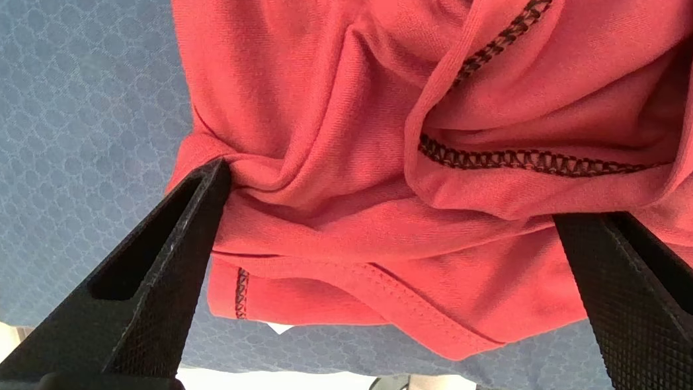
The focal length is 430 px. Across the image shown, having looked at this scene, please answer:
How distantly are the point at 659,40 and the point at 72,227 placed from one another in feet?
0.62

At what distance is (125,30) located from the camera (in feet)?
0.44

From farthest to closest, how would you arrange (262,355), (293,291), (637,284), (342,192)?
(262,355)
(293,291)
(342,192)
(637,284)

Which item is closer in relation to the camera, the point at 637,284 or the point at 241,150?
the point at 637,284

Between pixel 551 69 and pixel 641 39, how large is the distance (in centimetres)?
1.8

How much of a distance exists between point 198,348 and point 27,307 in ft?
0.28

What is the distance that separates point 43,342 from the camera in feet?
0.23

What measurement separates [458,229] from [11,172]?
16.4 cm

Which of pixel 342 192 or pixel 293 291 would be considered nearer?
pixel 342 192

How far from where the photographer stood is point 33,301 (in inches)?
7.91

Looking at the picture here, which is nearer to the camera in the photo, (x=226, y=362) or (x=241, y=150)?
(x=241, y=150)

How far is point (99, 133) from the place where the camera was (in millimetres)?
147

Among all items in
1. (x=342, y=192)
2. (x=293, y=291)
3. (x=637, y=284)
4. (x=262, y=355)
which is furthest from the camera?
(x=262, y=355)

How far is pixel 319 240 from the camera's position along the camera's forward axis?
117 millimetres

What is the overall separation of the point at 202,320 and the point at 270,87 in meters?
0.11

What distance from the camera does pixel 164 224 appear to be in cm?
9.9

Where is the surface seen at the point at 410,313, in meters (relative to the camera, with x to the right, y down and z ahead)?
(0.020, 0.037, 0.133)

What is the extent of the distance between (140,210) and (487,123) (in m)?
0.12

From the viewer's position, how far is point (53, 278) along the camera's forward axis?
0.602ft

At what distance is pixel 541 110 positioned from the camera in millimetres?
97

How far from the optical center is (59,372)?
0.07 m

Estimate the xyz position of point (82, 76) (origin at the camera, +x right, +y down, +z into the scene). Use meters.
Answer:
(-0.087, -0.039, 0.142)

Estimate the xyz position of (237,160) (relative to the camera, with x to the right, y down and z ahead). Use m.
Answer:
(-0.030, -0.010, 0.119)
